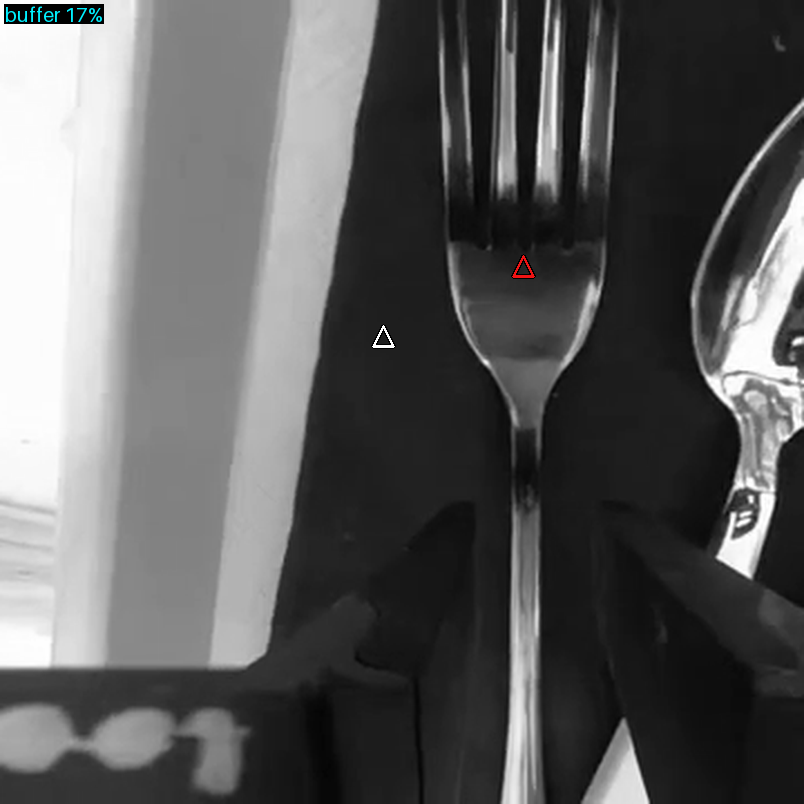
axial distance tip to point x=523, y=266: 0.8 in.
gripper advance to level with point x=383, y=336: 0.8 in.
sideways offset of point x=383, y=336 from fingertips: 1.0 in left.
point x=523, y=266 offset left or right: 0.1 in left.
